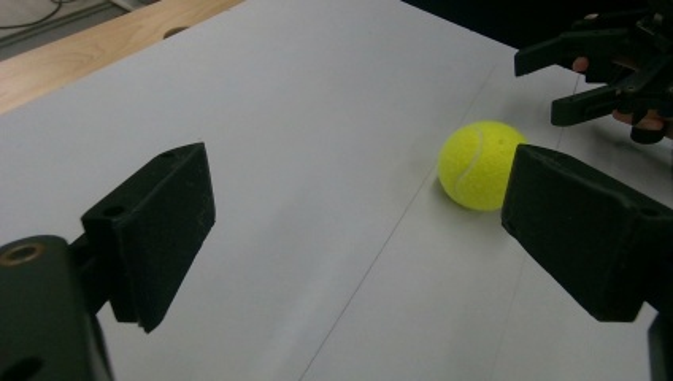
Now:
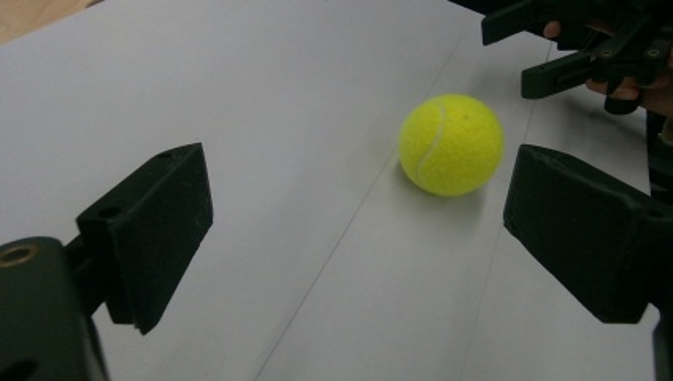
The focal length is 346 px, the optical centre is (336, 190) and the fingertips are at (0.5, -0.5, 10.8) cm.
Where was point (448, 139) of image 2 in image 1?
[485, 159]
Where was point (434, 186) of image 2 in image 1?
[470, 201]
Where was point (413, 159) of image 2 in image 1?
[452, 176]
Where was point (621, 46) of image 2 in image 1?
[644, 82]
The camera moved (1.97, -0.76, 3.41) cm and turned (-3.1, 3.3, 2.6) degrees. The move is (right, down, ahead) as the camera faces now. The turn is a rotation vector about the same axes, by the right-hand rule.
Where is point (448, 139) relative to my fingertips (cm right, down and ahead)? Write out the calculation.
In image 1: (485, 159)
Lens distortion: small
With the camera's turn undone = (485, 159) rotated by (3.1, -3.3, -2.6) degrees = (461, 135)
Parallax in x = 461 − 448 = 13 px
Pixels from centre = 461 − 336 = 125 px
Depth = (focal length × move right − pixels from centre × move ahead) ÷ parallax = (346 × 1.97 − 125 × 3.41) ÷ 13 = (681.62 − 426.25) ÷ 13 = 255.37 ÷ 13 = 19.6 cm
Right of the camera = (x − centre x) × depth ÷ focal length = (448 − 336) × 19.6 ÷ 346 = 6.3 cm
Down from the camera = (y − centre y) × depth ÷ focal length = (139 − 190) × 19.6 ÷ 346 = -2.9 cm
Offset = (right, down, depth) − fingertips = (6.3, -2.9, 19.6) − (0.5, -0.5, 10.8) = (5.8, -2.4, 8.8) cm
If I closed now, would that point be between the fingertips? no
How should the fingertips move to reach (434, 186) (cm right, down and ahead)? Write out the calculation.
In image 1: (470, 201)
Lens distortion: small
With the camera's turn undone = (470, 201) rotated by (3.1, -3.3, -2.6) degrees = (448, 177)
Parallax in x = 448 − 434 = 14 px
Pixels from centre = 448 − 336 = 112 px
Depth = (focal length × move right − pixels from centre × move ahead) ÷ parallax = (346 × 1.97 − 112 × 3.41) ÷ 14 = (681.62 − 381.92) ÷ 14 = 299.7 ÷ 14 = 21.4 cm
Right of the camera = (x − centre x) × depth ÷ focal length = (434 − 336) × 21.4 ÷ 346 = 6.1 cm
Down from the camera = (y − centre y) × depth ÷ focal length = (186 − 190) × 21.4 ÷ 346 = -0.2 cm
Offset = (right, down, depth) − fingertips = (6.1, -0.2, 21.4) − (0.5, -0.5, 10.8) = (5.6, 0.3, 10.6) cm
If I closed now, would that point be between the fingertips? no
